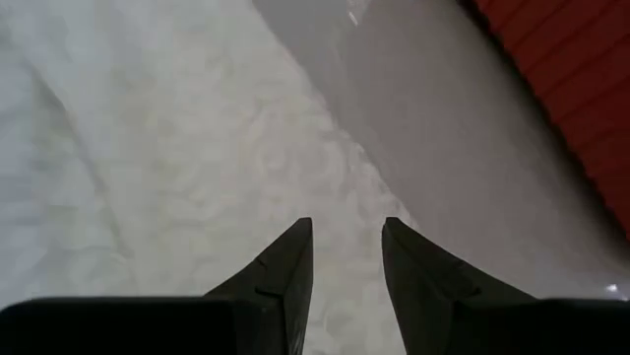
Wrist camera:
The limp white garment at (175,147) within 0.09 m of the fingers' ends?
no
